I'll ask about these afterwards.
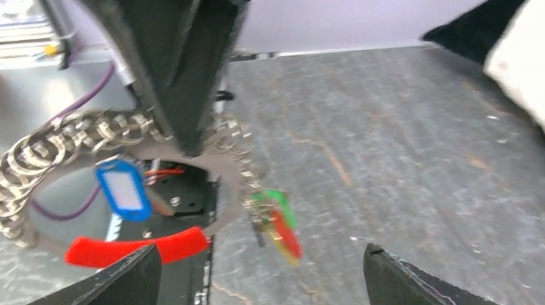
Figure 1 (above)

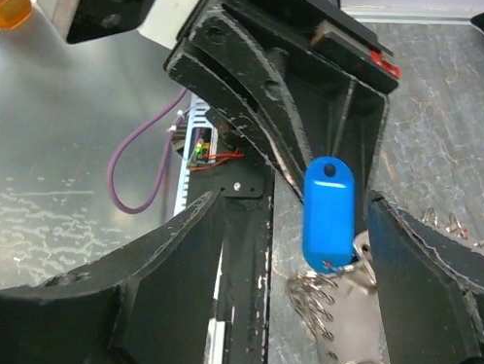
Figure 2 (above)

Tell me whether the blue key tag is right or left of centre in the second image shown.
right

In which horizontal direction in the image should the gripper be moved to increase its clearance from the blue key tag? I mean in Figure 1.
right

